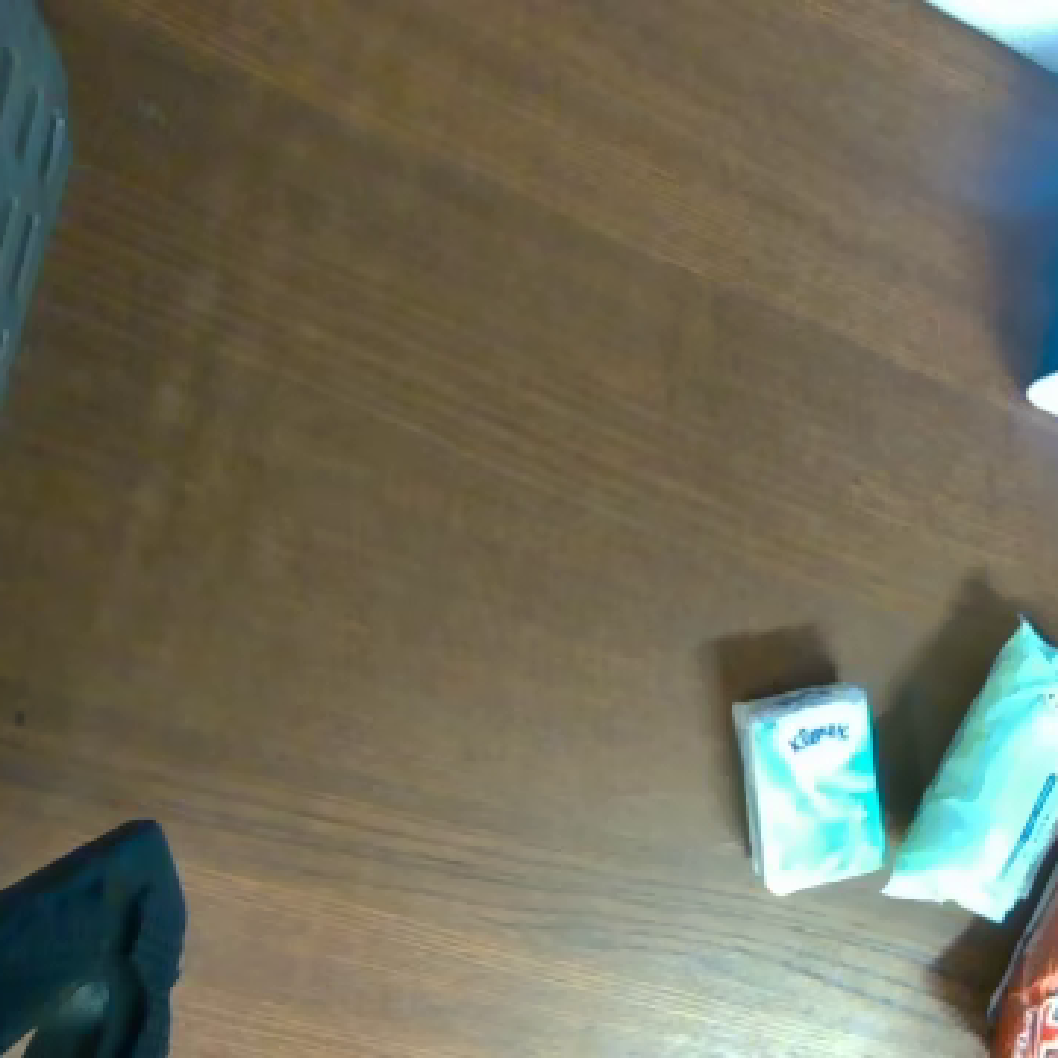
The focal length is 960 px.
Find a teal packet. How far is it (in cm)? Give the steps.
Location: (803, 733)
Edges: (798, 693), (824, 882)
Span in pixels = sqrt((824 - 798)**2 + (882 - 693)**2) = 191 px
True span ~ 7.8 cm
Distance from the camera = focal length * true span / span in pixels = 960 * 7.8 / 191 = 39.2 cm
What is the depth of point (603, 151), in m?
0.38
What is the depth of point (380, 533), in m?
0.37
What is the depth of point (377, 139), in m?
0.36
